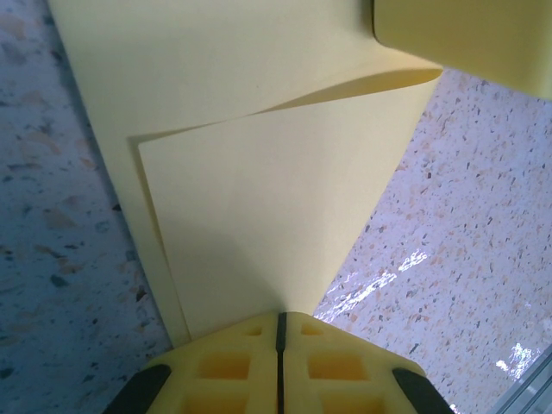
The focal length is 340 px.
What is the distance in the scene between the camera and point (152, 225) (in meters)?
0.068

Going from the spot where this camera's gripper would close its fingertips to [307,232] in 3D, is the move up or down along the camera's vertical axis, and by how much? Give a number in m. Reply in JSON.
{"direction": "up", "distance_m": 0.027}

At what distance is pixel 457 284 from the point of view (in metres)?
0.140

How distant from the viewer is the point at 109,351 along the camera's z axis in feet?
0.231

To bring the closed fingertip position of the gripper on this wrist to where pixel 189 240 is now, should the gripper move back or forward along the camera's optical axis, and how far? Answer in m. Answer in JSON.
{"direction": "back", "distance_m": 0.021}

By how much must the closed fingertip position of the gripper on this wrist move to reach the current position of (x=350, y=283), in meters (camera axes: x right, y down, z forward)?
(0.022, -0.010, 0.012)

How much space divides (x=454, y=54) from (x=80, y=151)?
0.240 feet

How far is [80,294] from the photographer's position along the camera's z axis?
0.065 m

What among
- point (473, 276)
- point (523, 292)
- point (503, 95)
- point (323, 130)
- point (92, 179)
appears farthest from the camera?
point (523, 292)

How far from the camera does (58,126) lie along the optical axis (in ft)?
0.184

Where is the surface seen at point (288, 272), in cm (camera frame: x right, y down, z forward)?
(0.3, 1.8, 9.0)

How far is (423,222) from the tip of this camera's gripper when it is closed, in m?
0.062

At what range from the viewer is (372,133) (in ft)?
0.303

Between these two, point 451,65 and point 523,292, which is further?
point 523,292

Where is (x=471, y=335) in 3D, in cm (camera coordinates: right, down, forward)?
(9.4, 6.3, 16.1)

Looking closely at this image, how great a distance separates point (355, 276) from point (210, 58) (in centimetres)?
7.5

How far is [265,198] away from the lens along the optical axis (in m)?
0.080

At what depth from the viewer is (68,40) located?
53 millimetres

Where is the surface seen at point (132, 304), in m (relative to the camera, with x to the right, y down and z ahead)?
(-0.030, 0.021, 0.071)

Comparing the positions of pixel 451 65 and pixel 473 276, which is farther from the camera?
pixel 473 276

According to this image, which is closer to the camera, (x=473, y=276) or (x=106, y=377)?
(x=106, y=377)

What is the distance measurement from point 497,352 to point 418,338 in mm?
84

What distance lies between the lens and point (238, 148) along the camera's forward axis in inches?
2.86

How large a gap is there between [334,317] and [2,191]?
0.292 ft

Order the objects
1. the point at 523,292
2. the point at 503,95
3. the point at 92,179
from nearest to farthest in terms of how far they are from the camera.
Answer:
1. the point at 92,179
2. the point at 503,95
3. the point at 523,292

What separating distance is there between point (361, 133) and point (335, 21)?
0.093ft

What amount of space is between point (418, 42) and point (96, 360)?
0.095 m
